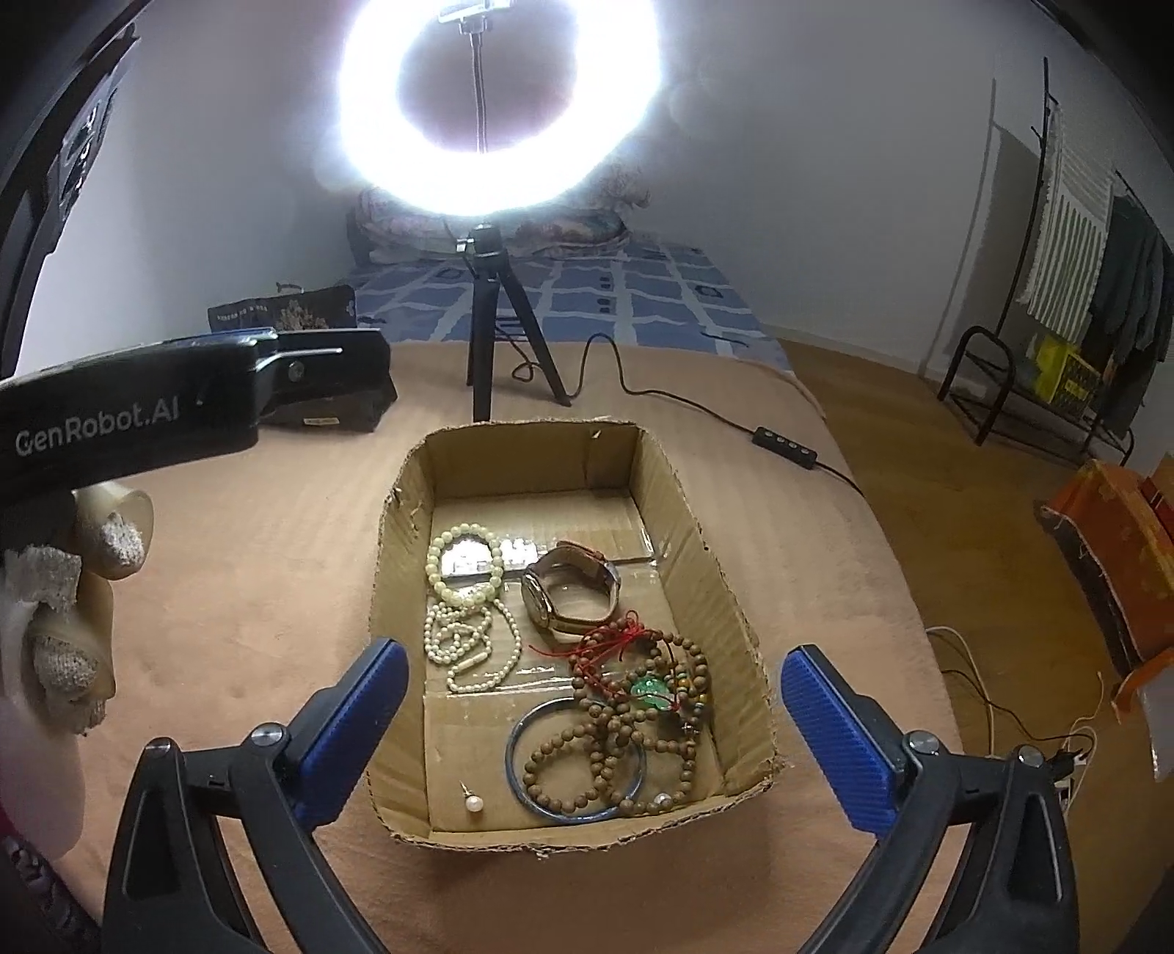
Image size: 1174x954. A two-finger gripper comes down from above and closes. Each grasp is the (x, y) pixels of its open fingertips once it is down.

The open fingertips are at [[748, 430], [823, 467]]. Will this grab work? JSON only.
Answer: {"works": true}

